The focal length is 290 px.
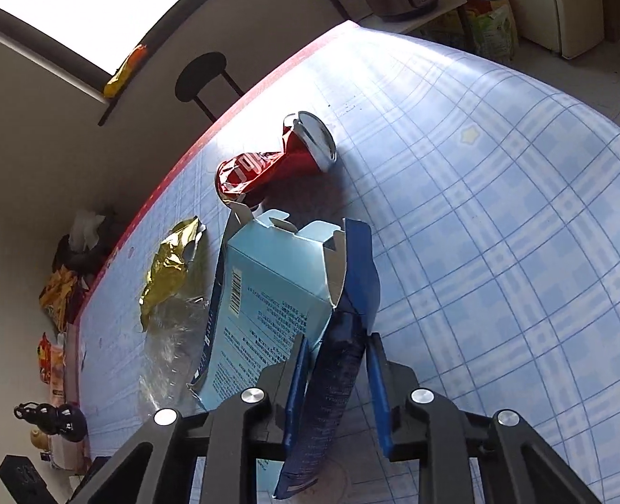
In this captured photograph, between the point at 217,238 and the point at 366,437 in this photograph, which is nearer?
the point at 366,437

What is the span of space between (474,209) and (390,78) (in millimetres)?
166

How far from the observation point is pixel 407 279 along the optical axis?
16.8 cm

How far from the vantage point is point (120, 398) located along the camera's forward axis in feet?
1.210

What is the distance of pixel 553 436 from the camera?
0.273 feet

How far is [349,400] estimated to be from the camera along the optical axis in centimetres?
16.2

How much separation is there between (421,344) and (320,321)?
0.074m

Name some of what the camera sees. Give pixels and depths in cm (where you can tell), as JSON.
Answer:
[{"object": "checked table", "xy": [503, 236], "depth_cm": 13.6}, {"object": "black gourd figurine", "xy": [54, 420]}, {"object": "light-blue cardboard box", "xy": [271, 293], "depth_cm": 14.2}, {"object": "small clear disc", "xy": [318, 496]}]

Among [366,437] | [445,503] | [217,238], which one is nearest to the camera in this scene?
[445,503]

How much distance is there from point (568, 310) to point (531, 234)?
0.046 metres

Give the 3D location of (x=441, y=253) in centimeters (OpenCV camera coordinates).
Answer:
(7.7, 0.0, 16.0)

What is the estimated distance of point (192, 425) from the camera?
0.070m

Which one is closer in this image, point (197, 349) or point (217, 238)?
point (197, 349)

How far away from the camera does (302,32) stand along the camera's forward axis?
99.2 cm

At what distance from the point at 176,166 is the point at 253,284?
1.441 feet

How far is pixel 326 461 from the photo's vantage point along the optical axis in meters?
0.153

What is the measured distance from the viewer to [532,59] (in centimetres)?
83.5

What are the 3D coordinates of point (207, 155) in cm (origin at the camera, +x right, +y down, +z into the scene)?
(-16.0, -14.8, 41.2)
